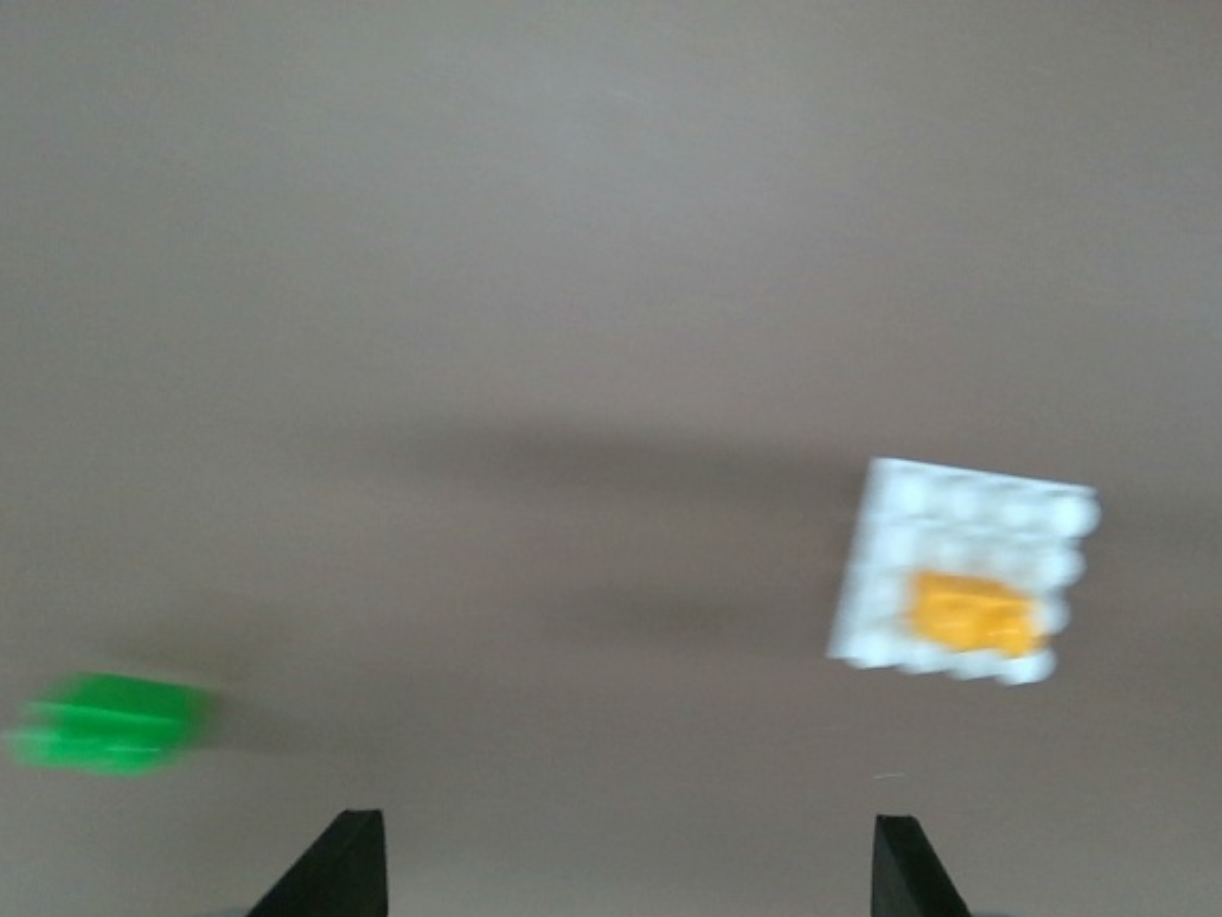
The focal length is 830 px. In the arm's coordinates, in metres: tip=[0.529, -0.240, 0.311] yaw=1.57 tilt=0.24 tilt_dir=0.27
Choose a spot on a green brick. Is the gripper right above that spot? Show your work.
Green brick: pixel (111, 721)
Spot straight below the gripper: (627, 451)
Gap right in the picture ≈ -0.290 m
Gap up in the picture ≈ -0.129 m
Picture right, in the arm's axes = (cos(yaw), sin(yaw)) = (cos(1.57), sin(1.57)) = (0.001, 1.000)
Picture up, in the arm's axes = (-sin(yaw), cos(yaw)) = (-1.000, 0.001)
Move = gap right · picture right + gap up · picture up = -0.290 · (0.001, 1.000) + (-0.129) · (-1.000, 0.001) = (0.129, -0.290) m
Goal = tip + move = (0.529, -0.240) + (0.129, -0.290) = (0.658, -0.530) m
Length of the move = √(0.129² + (-0.290)²) = 0.317 m
Lined up (within 0.02 m)? 0.317 ≥ 0.02, so no
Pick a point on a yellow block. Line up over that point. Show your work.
Yellow block: pixel (977, 613)
Spot straight below the gripper: (627, 451)
Gap right in the picture ≈ 0.211 m
Gap up in the picture ≈ -0.109 m
Picture right, in the arm's axes = (cos(yaw), sin(yaw)) = (cos(1.57), sin(1.57)) = (0.001, 1.000)
Picture up, in the arm's axes = (-sin(yaw), cos(yaw)) = (-1.000, 0.001)
Move = gap right · picture right + gap up · picture up = 0.211 · (0.001, 1.000) + (-0.109) · (-1.000, 0.001) = (0.109, 0.211) m
Goal = tip + move = (0.529, -0.240) + (0.109, 0.211) = (0.638, -0.029) m
Length of the move = √(0.109² + 0.211²) = 0.237 m
Lined up before moving (within 0.02 m)? 0.237 ≥ 0.02, so no
